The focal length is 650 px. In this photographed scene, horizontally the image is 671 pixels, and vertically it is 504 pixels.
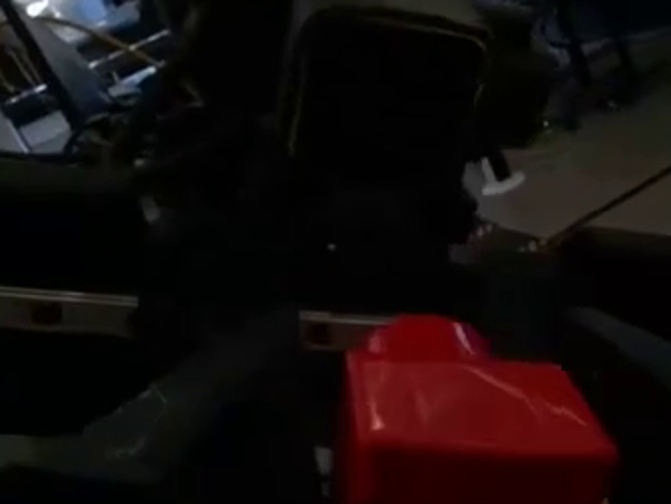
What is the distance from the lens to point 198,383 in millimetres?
77

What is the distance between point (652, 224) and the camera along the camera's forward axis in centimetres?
277.9

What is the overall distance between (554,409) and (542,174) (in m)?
4.14

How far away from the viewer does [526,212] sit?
3572 millimetres

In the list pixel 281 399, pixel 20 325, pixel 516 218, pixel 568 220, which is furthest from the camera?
pixel 516 218

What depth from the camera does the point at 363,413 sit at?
78mm

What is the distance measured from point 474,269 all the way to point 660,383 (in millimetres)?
75

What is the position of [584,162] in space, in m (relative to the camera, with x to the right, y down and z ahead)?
(1.509, -0.541, 3.815)

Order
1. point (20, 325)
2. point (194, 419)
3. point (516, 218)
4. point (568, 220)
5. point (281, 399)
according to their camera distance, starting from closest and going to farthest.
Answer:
1. point (194, 419)
2. point (281, 399)
3. point (20, 325)
4. point (568, 220)
5. point (516, 218)

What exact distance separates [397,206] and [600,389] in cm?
8.6

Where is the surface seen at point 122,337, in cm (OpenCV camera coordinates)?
(-4.8, 1.9, 15.1)

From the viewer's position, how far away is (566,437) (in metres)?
0.08

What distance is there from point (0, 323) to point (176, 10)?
110mm

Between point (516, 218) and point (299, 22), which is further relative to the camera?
point (516, 218)

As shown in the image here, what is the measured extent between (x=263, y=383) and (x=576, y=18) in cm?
494.5

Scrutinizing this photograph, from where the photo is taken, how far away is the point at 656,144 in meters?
3.54

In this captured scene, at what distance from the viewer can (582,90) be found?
463.5 centimetres

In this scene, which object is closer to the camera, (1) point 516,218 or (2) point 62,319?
(2) point 62,319

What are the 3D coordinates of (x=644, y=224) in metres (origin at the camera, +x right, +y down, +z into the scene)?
(1.381, -0.123, 2.809)

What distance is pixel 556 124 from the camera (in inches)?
188.28

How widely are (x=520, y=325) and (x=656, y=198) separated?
10.606 feet

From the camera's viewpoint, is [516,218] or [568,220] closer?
[568,220]

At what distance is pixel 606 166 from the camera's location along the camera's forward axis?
11.884ft
